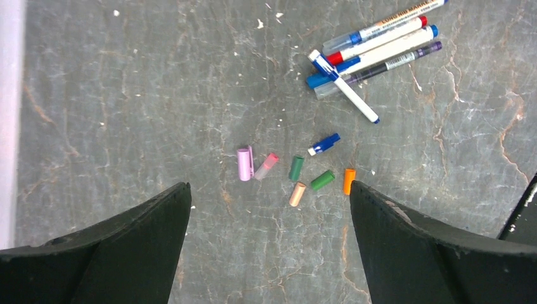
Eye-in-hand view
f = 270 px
Input: Must the end effector translate rightward to align with the purple cap at (245, 158)? (Y/N)
Output: N
Input: How far forward along the gripper's pointing direction does the pen at (318, 59) sit relative to the gripper's fingertips (m)?
Output: 0.186
Input: Compute the distance between the fingertips and the green cap at (299, 159). I need it in m.
Output: 0.198
